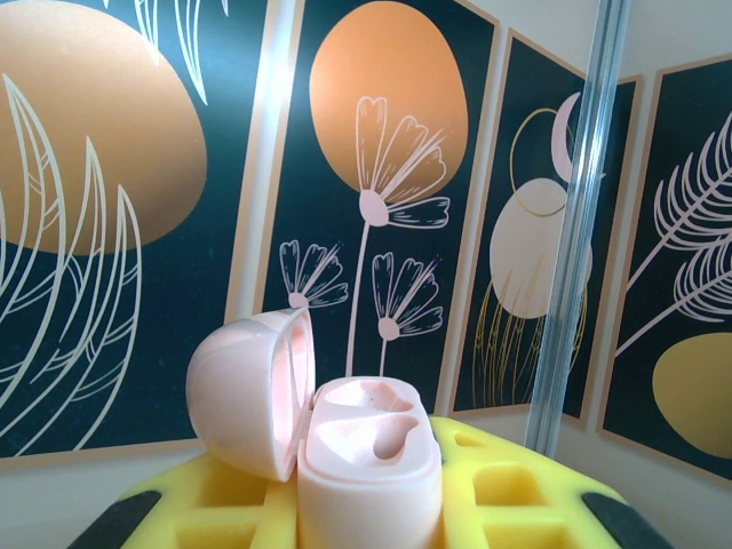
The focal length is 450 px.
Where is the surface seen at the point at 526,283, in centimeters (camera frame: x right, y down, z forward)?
(29.1, 1.1, 80.8)

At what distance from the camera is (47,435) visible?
0.433m

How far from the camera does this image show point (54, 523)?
44.3 centimetres

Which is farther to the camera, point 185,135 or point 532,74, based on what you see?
point 532,74

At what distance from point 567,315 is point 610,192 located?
23.3 centimetres

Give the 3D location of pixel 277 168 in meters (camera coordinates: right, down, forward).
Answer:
(-0.100, -0.126, 0.526)

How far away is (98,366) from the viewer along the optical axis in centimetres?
45.0

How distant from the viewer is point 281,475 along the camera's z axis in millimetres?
69

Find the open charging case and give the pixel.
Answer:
(371,452)

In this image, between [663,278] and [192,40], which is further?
[663,278]

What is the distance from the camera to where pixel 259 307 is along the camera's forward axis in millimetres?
534

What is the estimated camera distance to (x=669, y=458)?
692 mm

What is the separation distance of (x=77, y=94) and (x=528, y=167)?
654mm

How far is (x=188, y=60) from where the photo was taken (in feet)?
1.506

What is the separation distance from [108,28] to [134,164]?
0.124 meters

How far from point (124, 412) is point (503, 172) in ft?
2.074

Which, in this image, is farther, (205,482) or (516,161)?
(516,161)

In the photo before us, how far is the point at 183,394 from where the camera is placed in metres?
0.498
